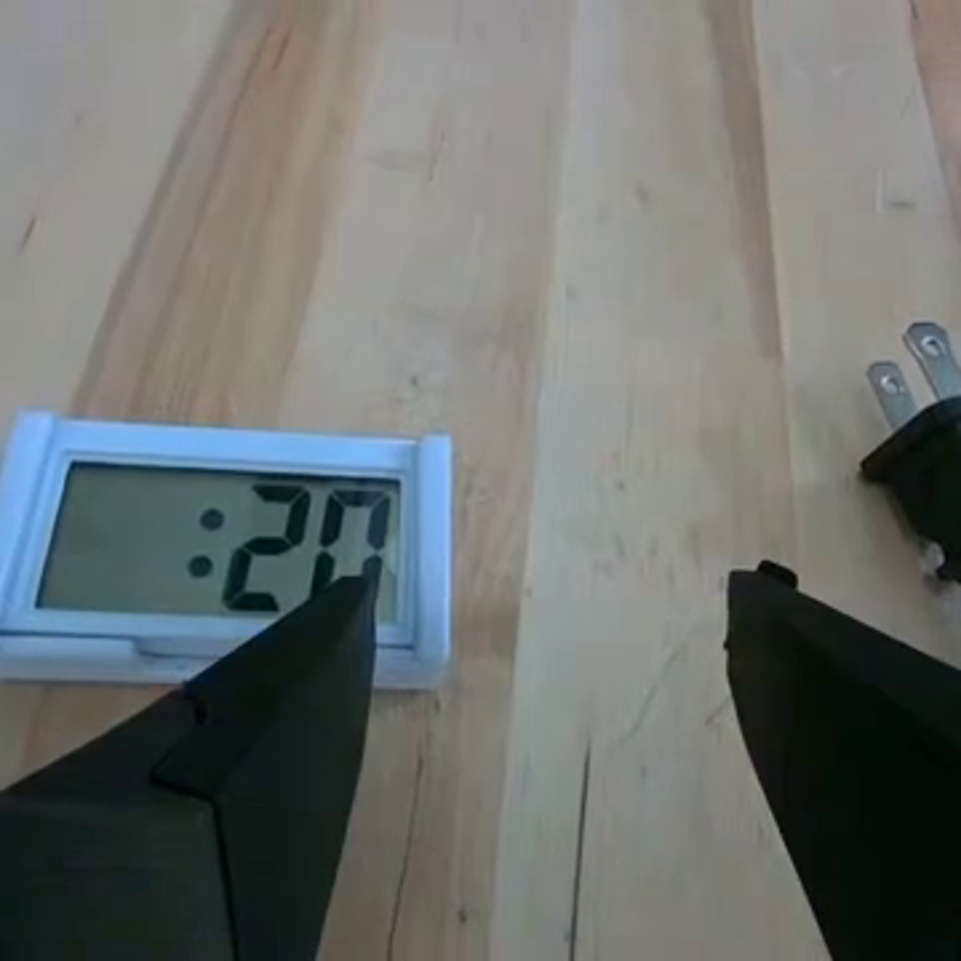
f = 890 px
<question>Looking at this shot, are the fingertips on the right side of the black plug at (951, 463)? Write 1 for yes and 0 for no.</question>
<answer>0</answer>
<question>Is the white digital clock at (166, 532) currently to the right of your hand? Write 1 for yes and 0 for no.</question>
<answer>0</answer>
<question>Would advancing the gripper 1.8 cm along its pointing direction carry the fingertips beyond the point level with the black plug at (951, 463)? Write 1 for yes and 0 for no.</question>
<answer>0</answer>
